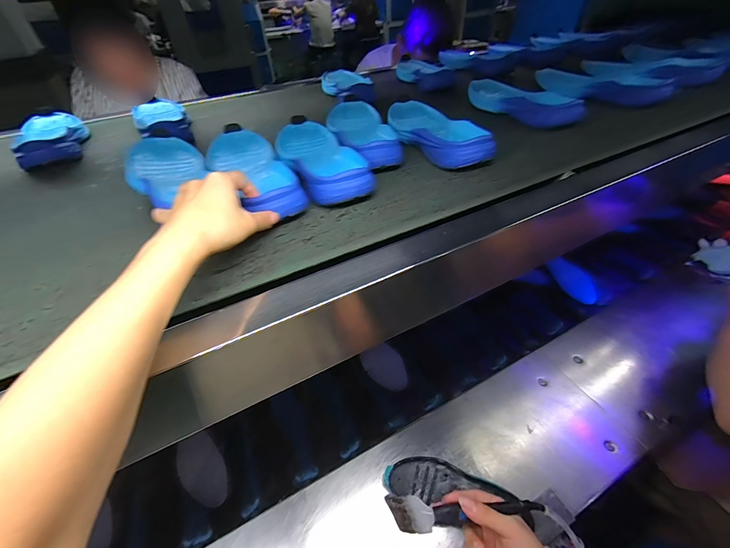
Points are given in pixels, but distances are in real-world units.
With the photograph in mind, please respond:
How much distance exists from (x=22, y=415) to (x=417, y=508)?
354mm

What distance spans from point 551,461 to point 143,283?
0.651 metres

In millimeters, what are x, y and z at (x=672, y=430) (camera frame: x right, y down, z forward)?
(550, 279, 580)

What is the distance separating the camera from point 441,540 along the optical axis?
0.471 meters

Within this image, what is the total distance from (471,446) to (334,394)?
276 millimetres

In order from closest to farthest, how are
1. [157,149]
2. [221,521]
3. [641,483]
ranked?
[157,149]
[221,521]
[641,483]

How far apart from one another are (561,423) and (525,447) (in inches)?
3.54

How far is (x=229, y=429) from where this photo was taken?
589 mm

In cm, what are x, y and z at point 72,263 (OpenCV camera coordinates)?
(-31.0, -1.1, 34.3)

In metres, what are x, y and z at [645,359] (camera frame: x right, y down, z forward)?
(0.611, 0.186, 0.707)

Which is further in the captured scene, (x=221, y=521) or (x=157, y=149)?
(x=221, y=521)

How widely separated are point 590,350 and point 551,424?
8.31 inches

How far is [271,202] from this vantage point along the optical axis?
1.155ft

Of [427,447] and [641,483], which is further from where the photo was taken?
[641,483]

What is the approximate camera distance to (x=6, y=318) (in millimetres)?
287

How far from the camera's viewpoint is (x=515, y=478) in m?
0.530

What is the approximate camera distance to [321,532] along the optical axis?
1.561 ft

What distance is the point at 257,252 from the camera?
0.340 metres

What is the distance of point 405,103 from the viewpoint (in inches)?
23.58

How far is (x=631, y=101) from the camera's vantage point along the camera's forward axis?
2.098ft

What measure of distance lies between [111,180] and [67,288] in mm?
236

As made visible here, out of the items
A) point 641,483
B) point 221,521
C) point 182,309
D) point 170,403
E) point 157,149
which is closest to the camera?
point 182,309
